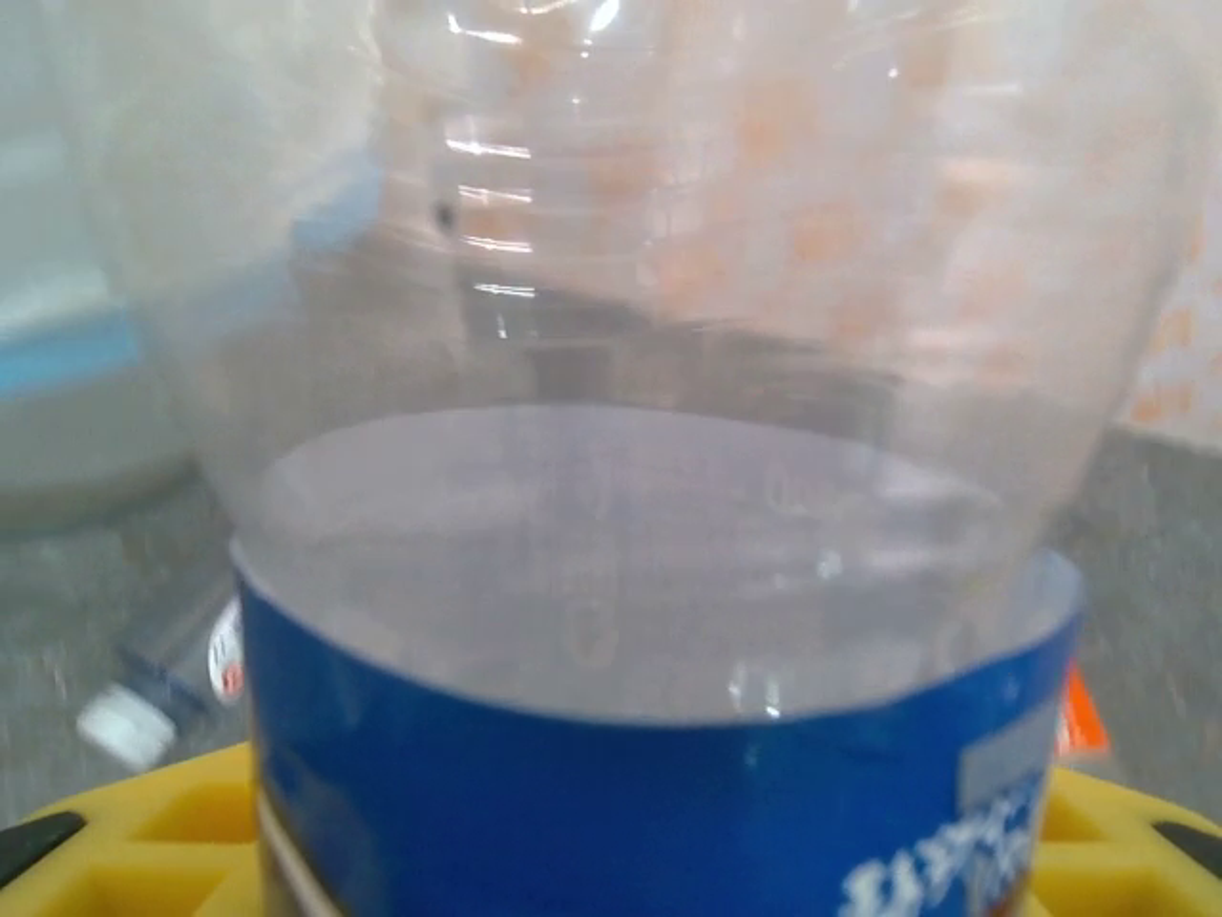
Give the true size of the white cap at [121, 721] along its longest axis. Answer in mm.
33mm

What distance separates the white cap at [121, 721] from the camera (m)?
0.281m

